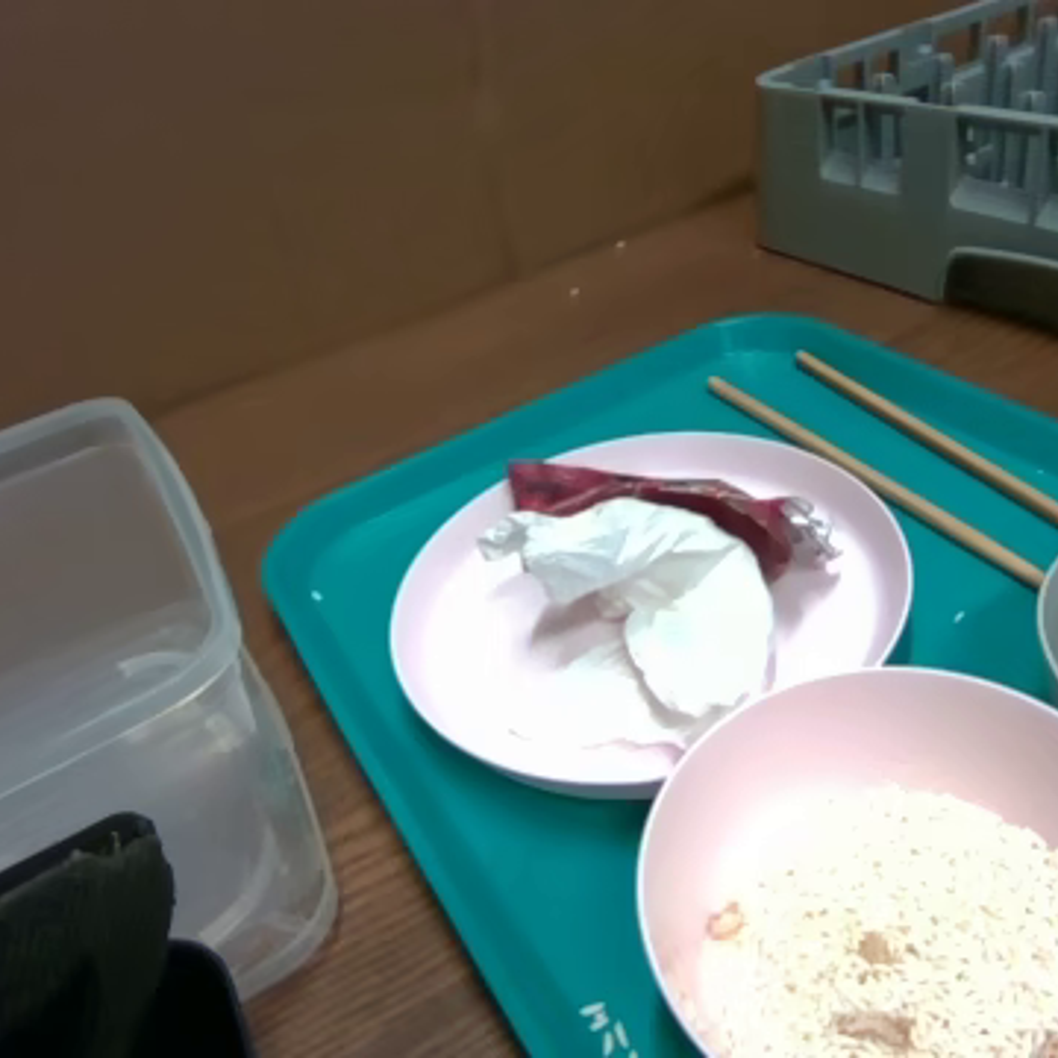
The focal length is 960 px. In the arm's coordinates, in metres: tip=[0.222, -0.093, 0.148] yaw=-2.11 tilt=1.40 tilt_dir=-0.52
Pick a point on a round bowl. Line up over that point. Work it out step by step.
Round bowl: pixel (924, 730)
Spot straight below the gripper: below the image
Error right in the image ~ 0.064 m
Error up in the image ~ 0.119 m
Image right, in the arm's axes = (cos(yaw), sin(yaw)) = (cos(-2.11), sin(-2.11)) = (-0.513, -0.858)
Image up, in the arm's axes = (-sin(yaw), cos(yaw)) = (0.858, -0.513)
Move = error right * image right + error up * image up = 0.064 * (-0.513, -0.858) + 0.119 * (0.858, -0.513) = (0.069, -0.116) m
Target = tip + move = (0.222, -0.093) + (0.069, -0.116) = (0.291, -0.209) m
Distance to move = sqrt(0.069**2 + (-0.116)**2) = 0.135 m
Lined up to begin with (within 0.02 m)? 0.135 >= 0.02, so no
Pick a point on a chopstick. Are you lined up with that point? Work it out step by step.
Chopstick: pixel (924, 509)
Spot straight below the gripper: below the image
Error right in the image ~ 0.097 m
Error up in the image ~ 0.250 m
Image right, in the arm's axes = (cos(yaw), sin(yaw)) = (cos(-2.11), sin(-2.11)) = (-0.513, -0.858)
Image up, in the arm's axes = (-sin(yaw), cos(yaw)) = (0.858, -0.513)
Move = error right * image right + error up * image up = 0.097 * (-0.513, -0.858) + 0.250 * (0.858, -0.513) = (0.165, -0.211) m
Target = tip + move = (0.222, -0.093) + (0.165, -0.211) = (0.387, -0.304) m
Distance to move = sqrt(0.165**2 + (-0.211)**2) = 0.268 m
Lined up (within 0.02 m)? 0.268 >= 0.02, so no
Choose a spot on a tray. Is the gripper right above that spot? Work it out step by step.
Tray: pixel (524, 853)
Spot straight below the gripper: below the image
Error right in the image ~ -0.052 m
Error up in the image ~ 0.117 m
Image right, in the arm's axes = (cos(yaw), sin(yaw)) = (cos(-2.11), sin(-2.11)) = (-0.513, -0.858)
Image up, in the arm's axes = (-sin(yaw), cos(yaw)) = (0.858, -0.513)
Move = error right * image right + error up * image up = -0.052 * (-0.513, -0.858) + 0.117 * (0.858, -0.513) = (0.127, -0.015) m
Target = tip + move = (0.222, -0.093) + (0.127, -0.015) = (0.349, -0.108) m
Distance to move = sqrt(0.127**2 + (-0.015)**2) = 0.128 m
Lined up (within 0.02 m)? 0.128 >= 0.02, so no
